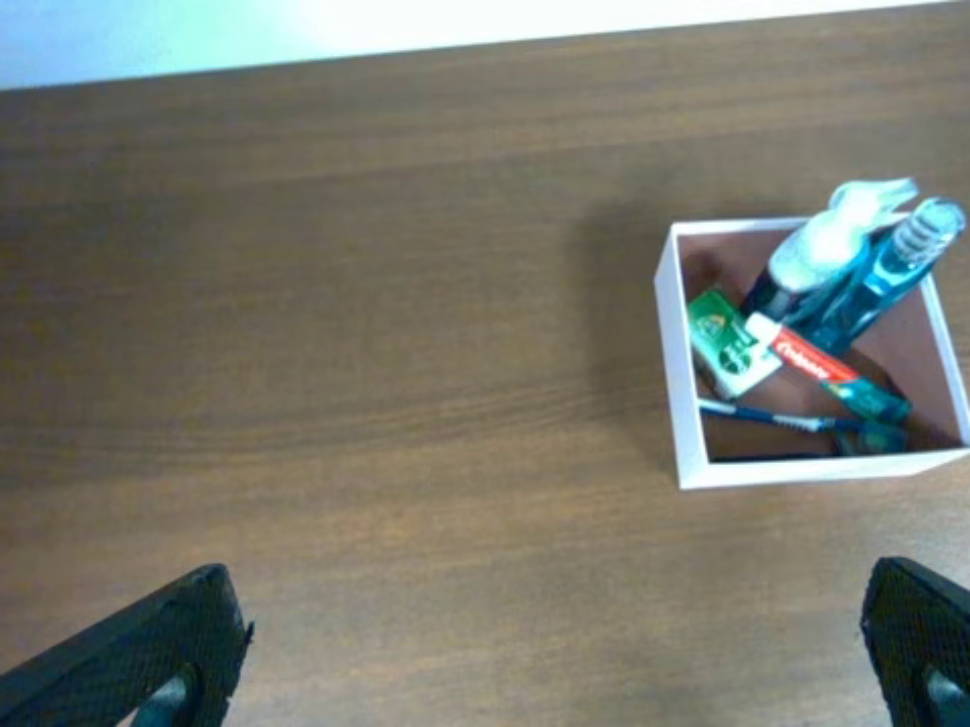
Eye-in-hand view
How far forward must the end effector still travel before its fingertips draw even with the teal bottle? Give it in centimeters. Return JSON.
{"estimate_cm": 35.0}
Sideways, where's the teal bottle compared to the fingertips? Give it in centimeters. Return JSON. Count right as positive.
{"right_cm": 22.7}
